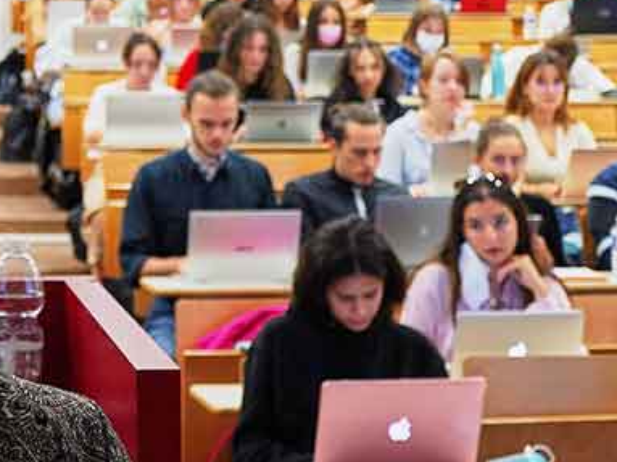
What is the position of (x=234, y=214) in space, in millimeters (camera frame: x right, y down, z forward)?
(-217, -47, 6337)

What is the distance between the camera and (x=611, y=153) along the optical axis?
8.65m

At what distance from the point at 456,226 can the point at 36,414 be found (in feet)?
14.4

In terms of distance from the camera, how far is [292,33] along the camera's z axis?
12.2 meters

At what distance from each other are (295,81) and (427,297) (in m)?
5.17

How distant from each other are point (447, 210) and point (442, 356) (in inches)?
65.4

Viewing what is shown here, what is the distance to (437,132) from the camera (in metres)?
8.59

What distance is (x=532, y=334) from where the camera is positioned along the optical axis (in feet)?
17.3

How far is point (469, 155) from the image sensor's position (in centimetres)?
823

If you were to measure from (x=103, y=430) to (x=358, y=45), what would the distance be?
846 cm

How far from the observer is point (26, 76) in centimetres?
1247

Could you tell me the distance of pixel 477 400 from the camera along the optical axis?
3.84 metres

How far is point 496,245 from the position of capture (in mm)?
5682

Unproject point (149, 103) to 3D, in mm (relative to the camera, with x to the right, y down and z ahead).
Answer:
(-652, -522, 8896)

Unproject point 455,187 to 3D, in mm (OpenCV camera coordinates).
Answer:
(520, -158, 8097)

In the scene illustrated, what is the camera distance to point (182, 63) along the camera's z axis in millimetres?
10727

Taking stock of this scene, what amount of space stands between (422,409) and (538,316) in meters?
1.50
